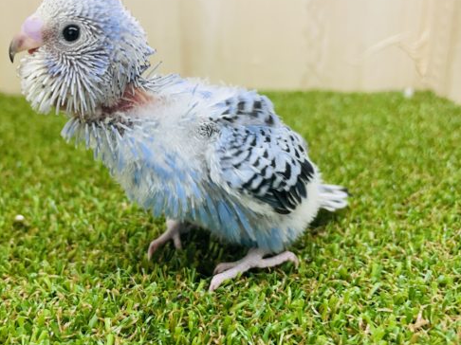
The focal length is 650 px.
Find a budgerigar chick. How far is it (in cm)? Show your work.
Location: (172, 131)
Endpoints: (29, 17), (300, 233)
Size in the image = sqrt((300 - 29)**2 + (233 - 17)**2) = 347 px
Physical size ~ 9.8 cm
Distance = focal length * physical size / size in the image = 650 * 9.8 / 347 = 18.4 cm
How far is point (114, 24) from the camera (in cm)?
17.9
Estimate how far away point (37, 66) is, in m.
0.182
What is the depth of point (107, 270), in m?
0.202
